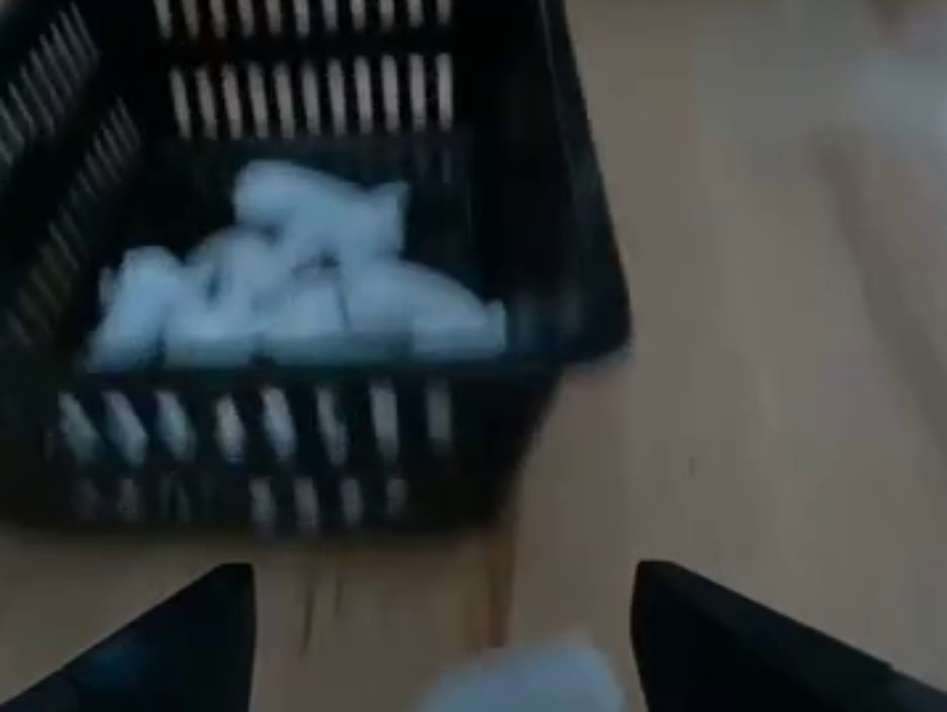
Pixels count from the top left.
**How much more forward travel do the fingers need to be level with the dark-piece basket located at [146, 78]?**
0.149 m.

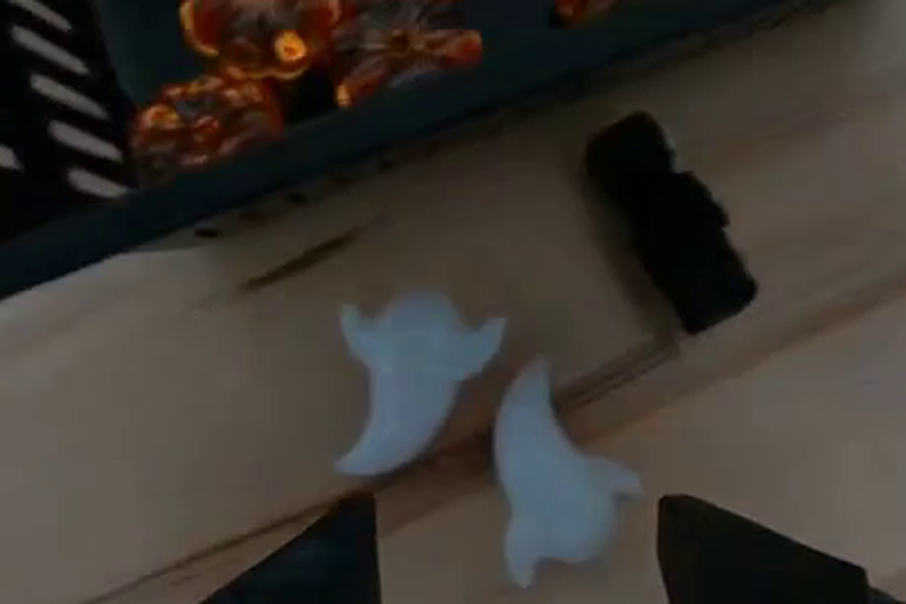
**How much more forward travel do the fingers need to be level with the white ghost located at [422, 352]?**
0.012 m.

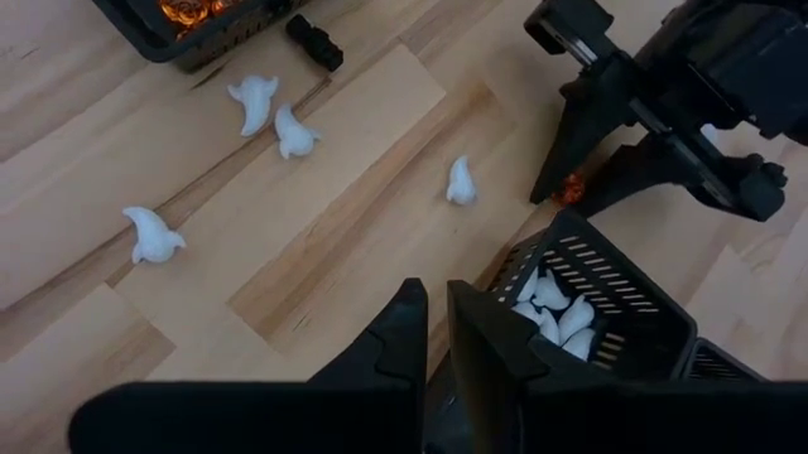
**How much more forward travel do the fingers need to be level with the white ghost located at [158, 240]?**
0.082 m.

